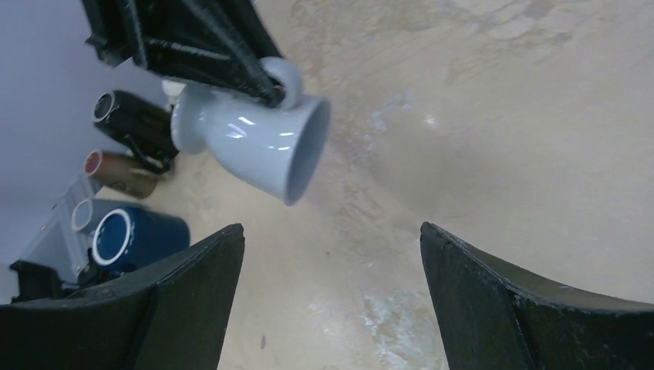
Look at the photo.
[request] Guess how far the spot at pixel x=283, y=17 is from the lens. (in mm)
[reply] ~527 mm.
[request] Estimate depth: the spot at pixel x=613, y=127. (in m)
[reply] ~0.294 m.
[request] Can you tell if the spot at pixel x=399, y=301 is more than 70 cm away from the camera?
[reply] No.
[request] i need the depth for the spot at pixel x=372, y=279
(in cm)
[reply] ~34.7 cm.
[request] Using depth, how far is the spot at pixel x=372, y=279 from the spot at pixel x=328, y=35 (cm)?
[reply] ~34.0 cm.
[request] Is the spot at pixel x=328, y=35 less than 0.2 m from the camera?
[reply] No.
